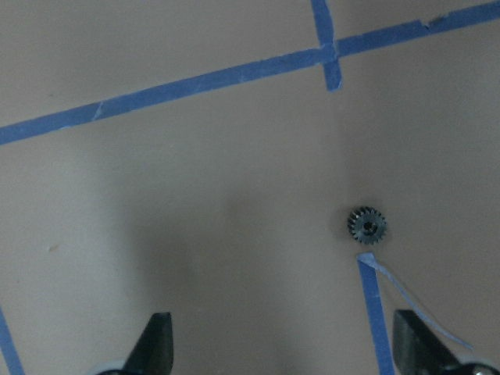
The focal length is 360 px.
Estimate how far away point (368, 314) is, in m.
0.235
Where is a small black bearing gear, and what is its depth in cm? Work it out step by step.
Position in the image: (367, 224)
Opposite edges: (348, 225), (386, 225)
Size in pixels = 386 - 348 = 38 px
True size ~ 2.3 cm
Depth = focal length * true size / size in pixels = 360 * 2.3 / 38 = 21.8 cm
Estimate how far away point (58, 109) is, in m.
0.215
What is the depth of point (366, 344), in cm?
23.8
